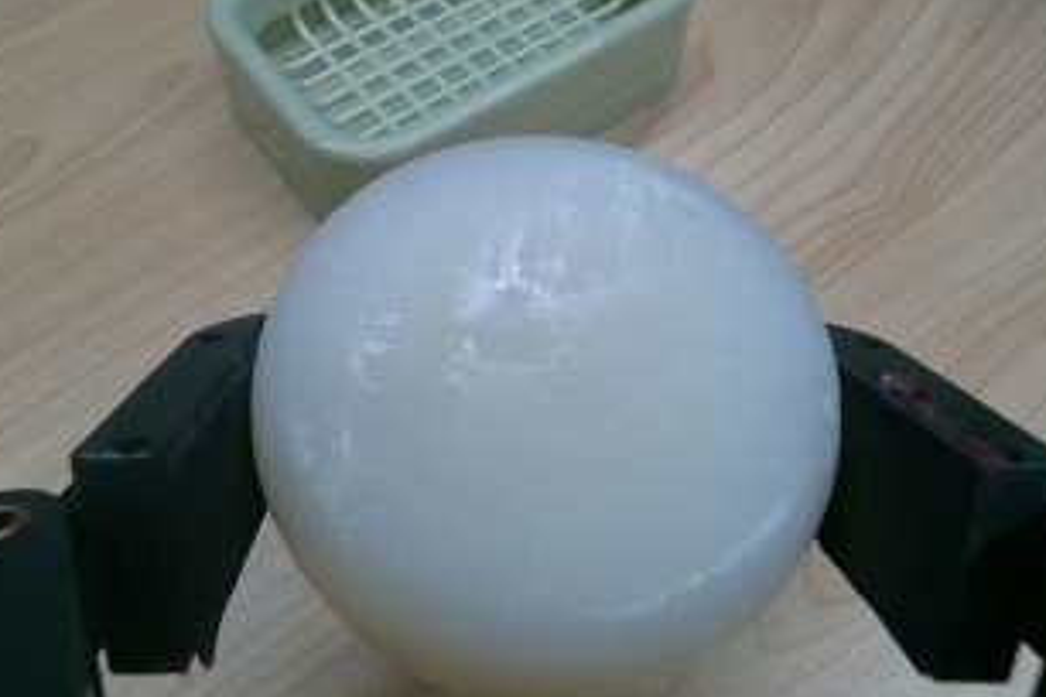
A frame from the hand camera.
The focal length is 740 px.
(1) Do you think the round white soap bar is narrow enough for the gripper fingers if they open to 20 millimetres?
A) Yes B) No
Solution: B) No
(2) How does the green tray at x=442, y=29 compare with the round white soap bar in distance from the camera? Select closer or farther.
A) farther B) closer
Solution: A) farther
(3) To reach the round white soap bar in this image, which way should the green tray at x=442, y=29 go vertically?
A) down B) up
Solution: A) down
